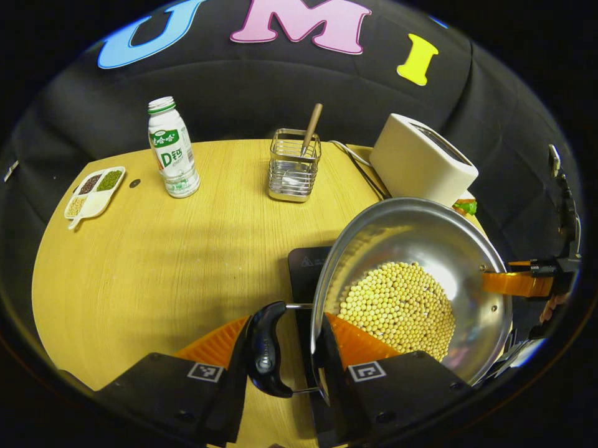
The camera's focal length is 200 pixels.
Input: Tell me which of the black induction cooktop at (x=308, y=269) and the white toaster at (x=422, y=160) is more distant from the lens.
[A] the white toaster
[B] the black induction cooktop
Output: [A]
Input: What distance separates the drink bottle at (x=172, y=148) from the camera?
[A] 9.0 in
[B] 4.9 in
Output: [A]
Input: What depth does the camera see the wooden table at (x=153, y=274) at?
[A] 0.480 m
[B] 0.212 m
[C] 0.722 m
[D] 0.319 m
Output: [B]
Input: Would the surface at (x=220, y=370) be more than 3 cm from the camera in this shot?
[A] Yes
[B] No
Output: [A]
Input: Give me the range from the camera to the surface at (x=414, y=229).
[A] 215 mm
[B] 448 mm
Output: [A]
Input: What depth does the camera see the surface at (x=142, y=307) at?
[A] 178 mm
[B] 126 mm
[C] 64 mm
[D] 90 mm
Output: [A]
